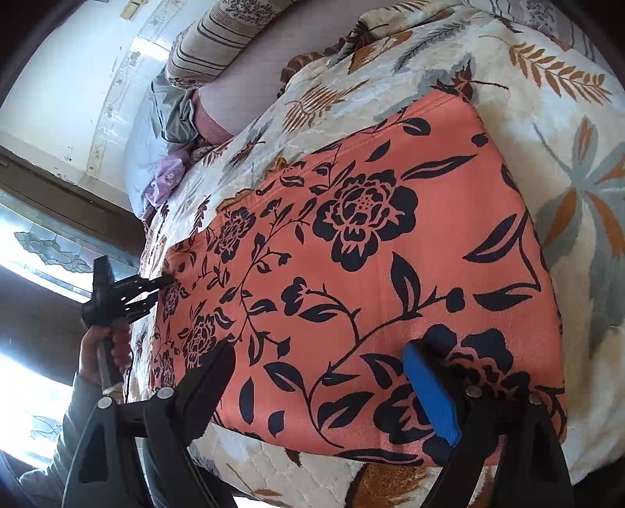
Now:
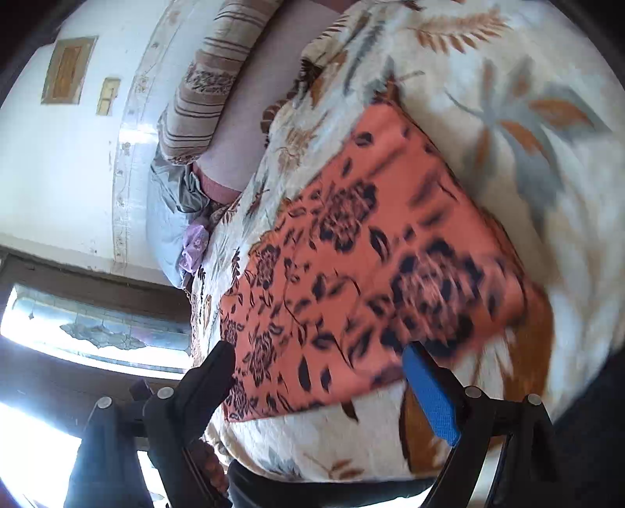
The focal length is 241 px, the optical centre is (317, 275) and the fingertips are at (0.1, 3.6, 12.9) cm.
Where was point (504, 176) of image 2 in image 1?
[579, 263]
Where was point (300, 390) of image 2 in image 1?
[237, 414]
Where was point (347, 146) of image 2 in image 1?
[387, 125]
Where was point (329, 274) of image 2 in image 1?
[314, 287]
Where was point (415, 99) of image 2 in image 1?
[490, 110]
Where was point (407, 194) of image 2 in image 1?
[464, 232]
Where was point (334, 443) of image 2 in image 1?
[265, 471]
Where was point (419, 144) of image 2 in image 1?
[494, 164]
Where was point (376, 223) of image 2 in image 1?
[406, 251]
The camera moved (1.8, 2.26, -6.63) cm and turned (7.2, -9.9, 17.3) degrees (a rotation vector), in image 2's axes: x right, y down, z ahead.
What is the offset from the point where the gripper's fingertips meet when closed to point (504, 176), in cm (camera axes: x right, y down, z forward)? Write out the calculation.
Same point in image 1: (579, 263)
Lens distortion: too large to triangulate
Depth ≈ 11.1 cm
Right of the camera ≈ 12.2 cm
Down from the camera ≈ -6.4 cm
Offset = (right, down, depth) - fingertips = (12.2, -6.4, 11.1) - (0.1, 3.6, 12.9) = (12.1, -10.0, -1.8) cm
Would the fingertips close on that exact spot? no
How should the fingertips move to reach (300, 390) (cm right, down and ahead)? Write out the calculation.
Same point in image 1: (237, 414)
Lens distortion: too large to triangulate
Depth ≈ 20.6 cm
Right of the camera ≈ -1.6 cm
Down from the camera ≈ 10.7 cm
Offset = (right, down, depth) - fingertips = (-1.6, 10.7, 20.6) - (0.1, 3.6, 12.9) = (-1.7, 7.1, 7.7) cm
Would the fingertips close on that exact spot? no
